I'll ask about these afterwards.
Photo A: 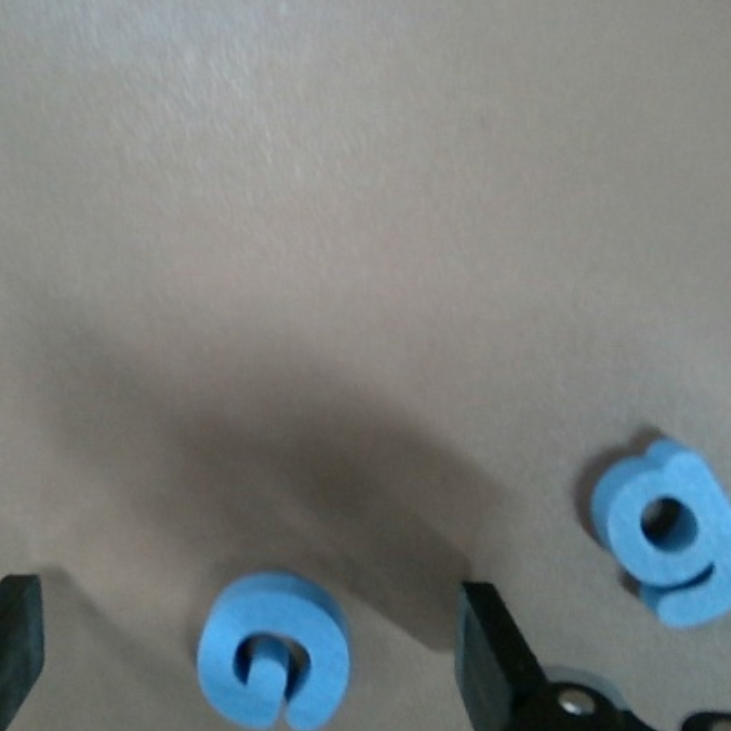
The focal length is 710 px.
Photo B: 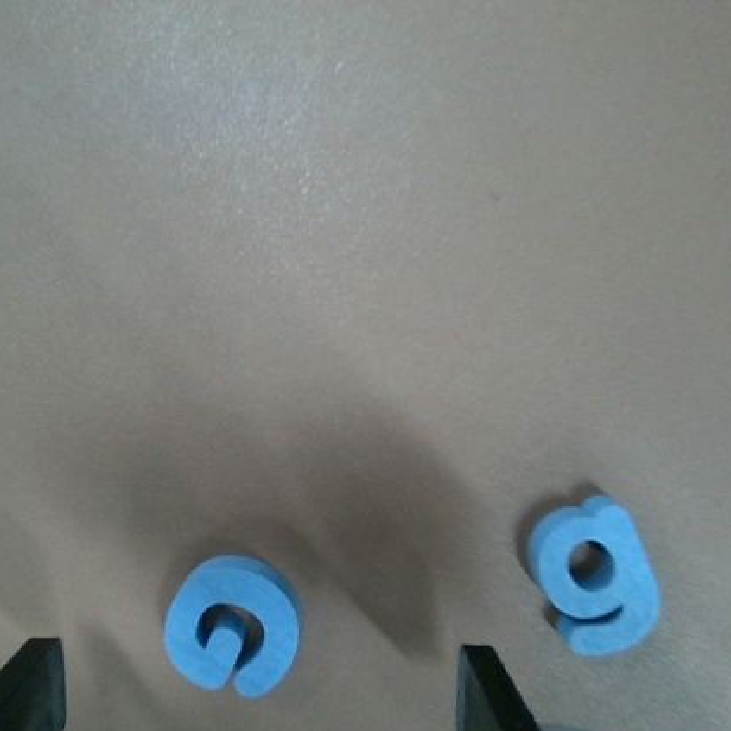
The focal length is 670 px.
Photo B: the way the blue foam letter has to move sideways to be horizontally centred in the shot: right.
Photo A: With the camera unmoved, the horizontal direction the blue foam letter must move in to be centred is right.
